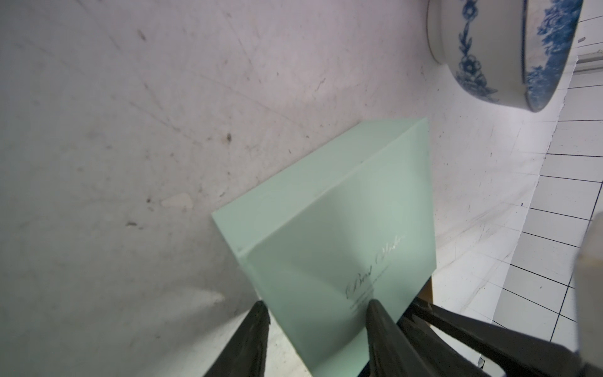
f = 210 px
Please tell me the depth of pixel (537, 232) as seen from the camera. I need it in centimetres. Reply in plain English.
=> The distance from the camera to pixel (537, 232) is 51.0 centimetres.
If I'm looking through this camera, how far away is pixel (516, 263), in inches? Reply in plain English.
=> Relative to the camera, pixel (516, 263) sits at a depth of 20.6 inches.
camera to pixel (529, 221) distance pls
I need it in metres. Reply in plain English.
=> In camera coordinates, pixel (529, 221) has a depth of 0.522 metres.
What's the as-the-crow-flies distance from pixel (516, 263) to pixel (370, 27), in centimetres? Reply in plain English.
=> The real-world distance between pixel (516, 263) and pixel (370, 27) is approximately 69.3 centimetres.
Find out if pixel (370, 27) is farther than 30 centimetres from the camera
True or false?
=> False
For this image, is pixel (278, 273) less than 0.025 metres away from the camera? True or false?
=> False
